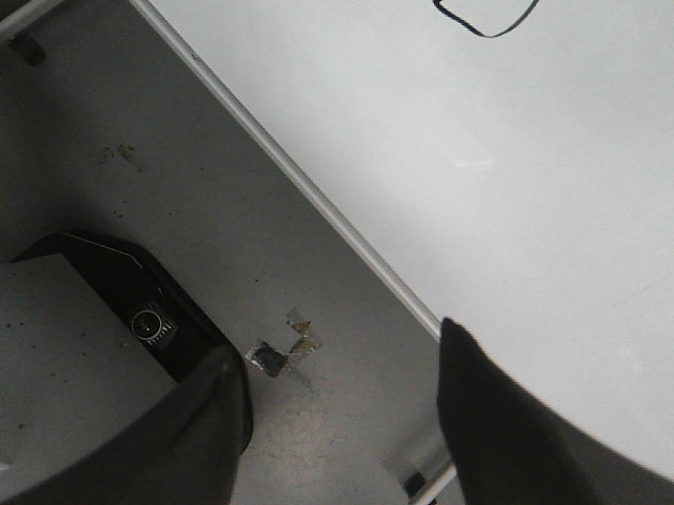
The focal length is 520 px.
Query: L/R offset to the edge strip near x=316, y=199 from the tips?
Result: left by 0.020 metres
Query: Would the edge strip near x=316, y=199 remain out ahead of the end effector after it moves 0.24 metres forward? Yes or no?
Result: yes
